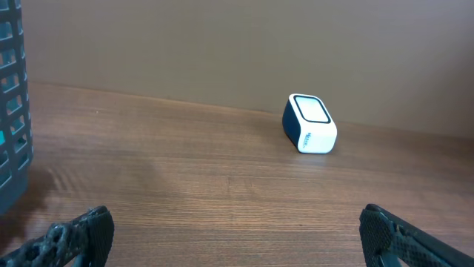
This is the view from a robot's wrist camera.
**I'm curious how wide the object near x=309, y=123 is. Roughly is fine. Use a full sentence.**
The span of the object near x=309, y=123 from edge to edge is 0.11 meters.

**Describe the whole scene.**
A brown wood-look surface stands against a plain grey wall, with a small white and dark blue block-shaped object towards the back right. At the left edge is part of a tall dark object with a grid of rounded rectangular openings or cells. Dark gripper fingers show in both bottom corners.

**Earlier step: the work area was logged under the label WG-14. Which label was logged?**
WG-14

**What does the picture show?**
It shows a gripper's view of a mostly clear brown surface with a small white and dark blue object on it and a dark, grid-patterned object at the left edge.

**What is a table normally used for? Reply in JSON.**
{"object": "table", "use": "holding things at a convenient height for working or eating"}

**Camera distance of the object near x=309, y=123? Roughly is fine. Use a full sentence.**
In this image, the depth of the object near x=309, y=123 is roughly 0.49 meters.

